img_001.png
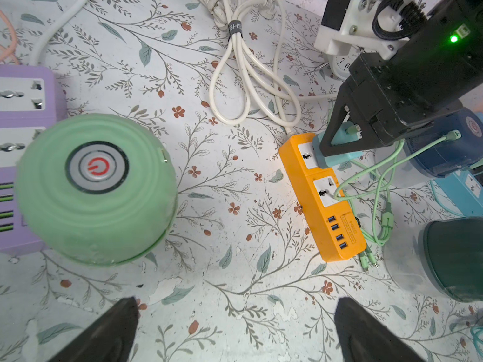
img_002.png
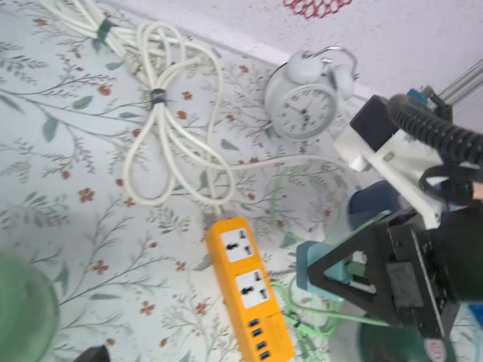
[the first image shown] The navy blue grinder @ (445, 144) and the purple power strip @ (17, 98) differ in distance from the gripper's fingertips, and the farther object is the navy blue grinder.
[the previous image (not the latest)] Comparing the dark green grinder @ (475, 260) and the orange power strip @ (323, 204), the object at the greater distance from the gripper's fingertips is the dark green grinder.
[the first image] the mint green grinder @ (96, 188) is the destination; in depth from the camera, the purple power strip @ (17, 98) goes closer
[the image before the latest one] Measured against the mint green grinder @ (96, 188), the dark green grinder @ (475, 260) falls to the right in the image.
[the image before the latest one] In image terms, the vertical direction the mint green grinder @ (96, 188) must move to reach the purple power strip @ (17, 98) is up.
